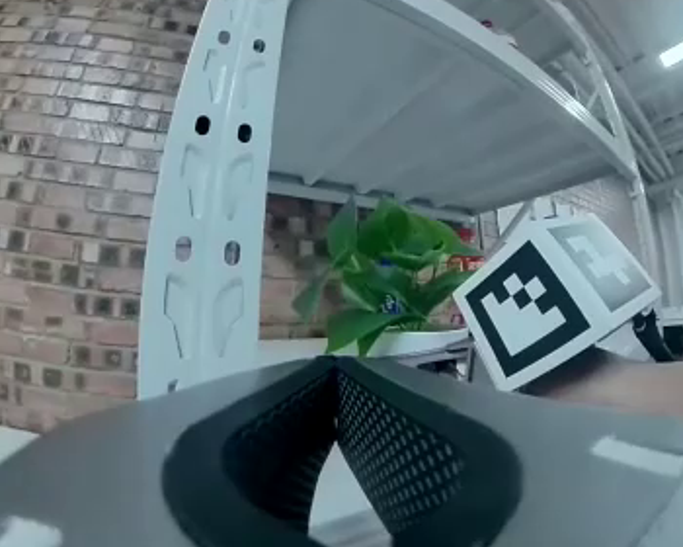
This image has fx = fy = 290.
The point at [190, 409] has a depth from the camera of seven centimetres.
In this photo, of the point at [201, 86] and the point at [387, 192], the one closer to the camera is the point at [201, 86].
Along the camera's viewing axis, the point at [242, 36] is thirteen centimetres out.
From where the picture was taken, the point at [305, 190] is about seventy-six centimetres away.
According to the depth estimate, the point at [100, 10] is fifty-two centimetres from the camera.
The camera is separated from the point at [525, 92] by thirty-two centimetres.
